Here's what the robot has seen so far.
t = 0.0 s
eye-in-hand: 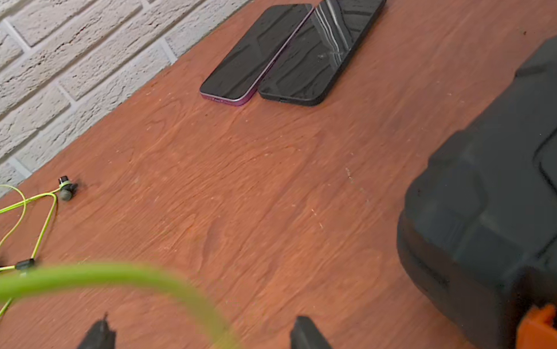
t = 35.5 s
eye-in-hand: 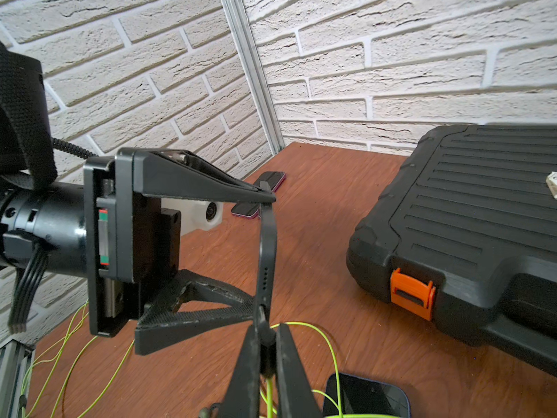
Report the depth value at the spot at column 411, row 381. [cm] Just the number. 22
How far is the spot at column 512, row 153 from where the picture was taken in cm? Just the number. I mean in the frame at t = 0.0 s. 16
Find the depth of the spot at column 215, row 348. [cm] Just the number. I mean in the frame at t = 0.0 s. 23
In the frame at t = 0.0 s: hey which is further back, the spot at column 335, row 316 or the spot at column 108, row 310 spot at column 108, row 310
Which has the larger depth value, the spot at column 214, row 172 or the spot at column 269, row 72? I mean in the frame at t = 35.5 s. spot at column 269, row 72
